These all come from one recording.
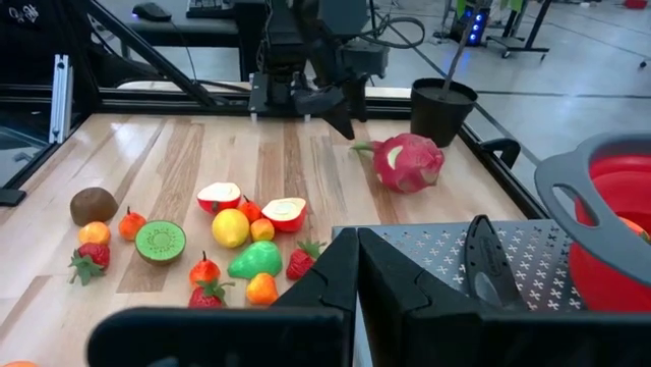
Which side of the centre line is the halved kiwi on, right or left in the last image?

left

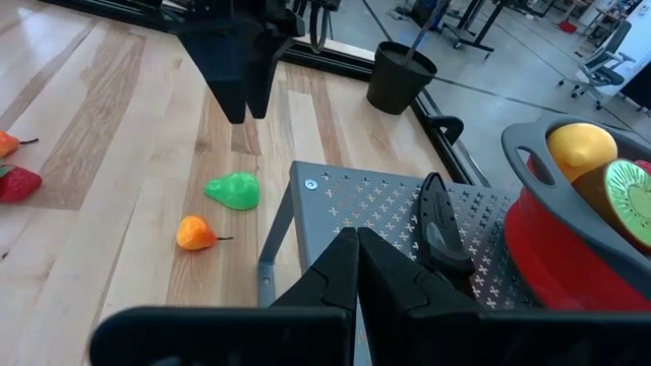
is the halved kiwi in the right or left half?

right

